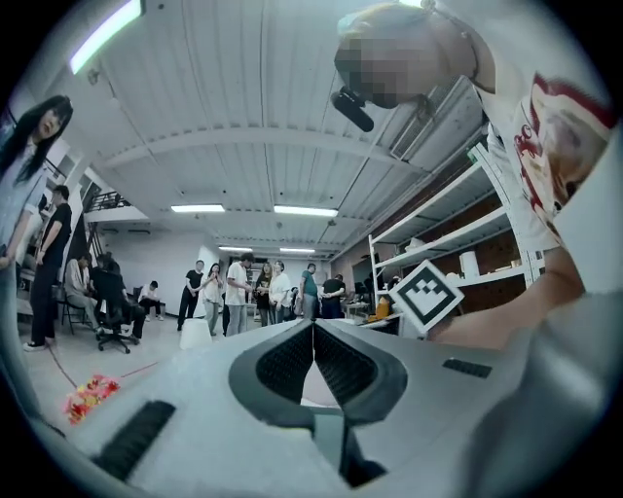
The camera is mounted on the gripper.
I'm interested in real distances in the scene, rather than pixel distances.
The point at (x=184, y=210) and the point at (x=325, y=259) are 471 centimeters apart.
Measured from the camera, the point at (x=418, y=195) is 219 centimeters away.
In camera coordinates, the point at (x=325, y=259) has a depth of 569 centimeters.
